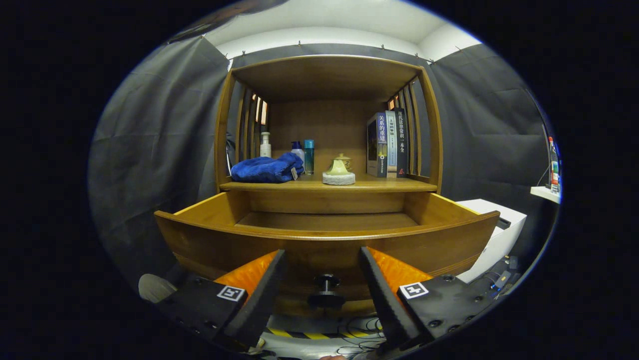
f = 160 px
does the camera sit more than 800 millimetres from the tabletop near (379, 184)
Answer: Nope
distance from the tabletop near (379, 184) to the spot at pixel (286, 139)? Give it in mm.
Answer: 520 millimetres
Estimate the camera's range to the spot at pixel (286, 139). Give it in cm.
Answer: 72.3 centimetres
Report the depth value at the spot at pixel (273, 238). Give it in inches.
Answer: 5.9 inches
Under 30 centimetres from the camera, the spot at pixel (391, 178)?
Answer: Nope
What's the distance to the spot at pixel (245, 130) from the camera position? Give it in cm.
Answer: 49.7 centimetres
